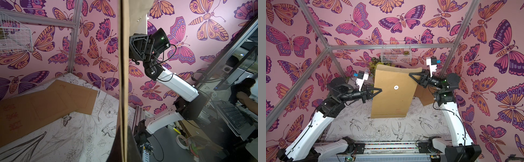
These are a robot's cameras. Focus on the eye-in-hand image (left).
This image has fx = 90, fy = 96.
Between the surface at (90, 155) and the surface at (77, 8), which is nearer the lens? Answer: Of the surface at (77, 8) and the surface at (90, 155), the shallower in depth is the surface at (90, 155).
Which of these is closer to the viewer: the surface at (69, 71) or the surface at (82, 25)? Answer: Between the surface at (69, 71) and the surface at (82, 25), the one closer to the camera is the surface at (82, 25).
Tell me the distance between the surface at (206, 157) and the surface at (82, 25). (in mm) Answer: The vector from the surface at (206, 157) to the surface at (82, 25) has a length of 1330 mm.
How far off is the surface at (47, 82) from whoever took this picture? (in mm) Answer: Along the camera's viewing axis, the surface at (47, 82) is 667 mm out.
